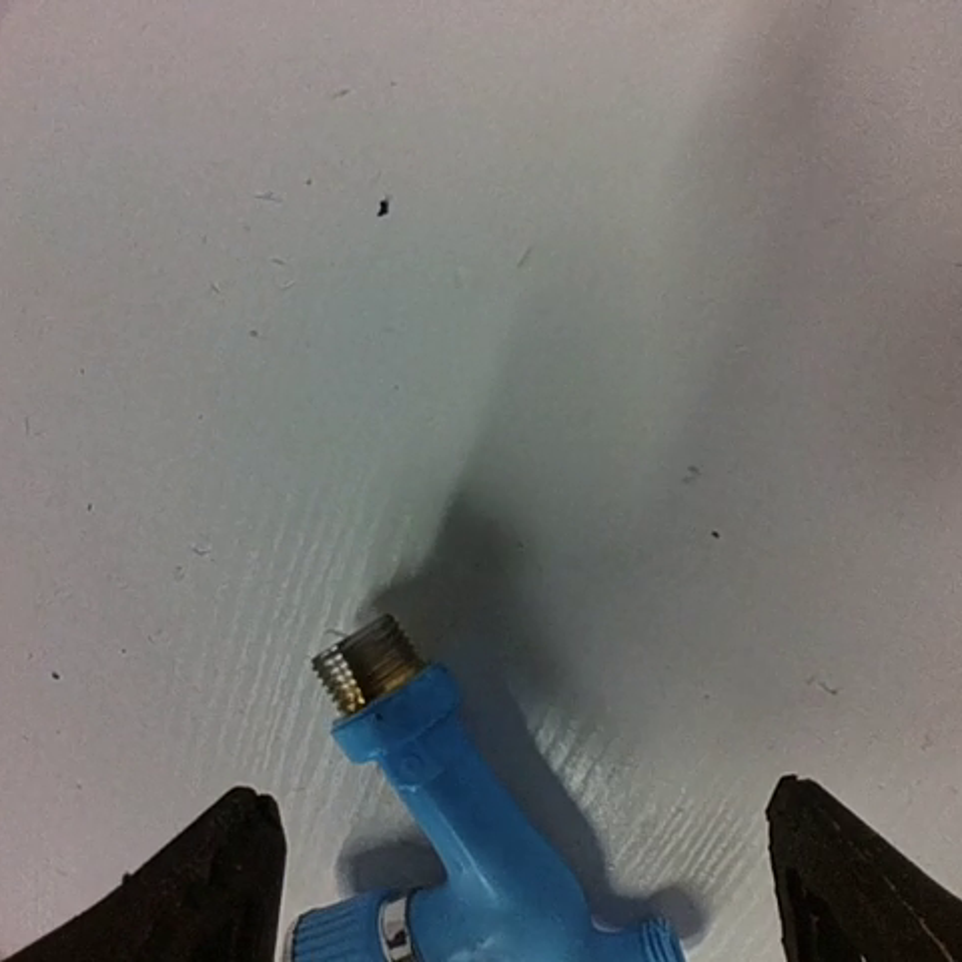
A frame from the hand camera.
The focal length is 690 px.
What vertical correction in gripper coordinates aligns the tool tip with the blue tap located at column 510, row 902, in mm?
42 down
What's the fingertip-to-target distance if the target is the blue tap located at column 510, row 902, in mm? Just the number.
44
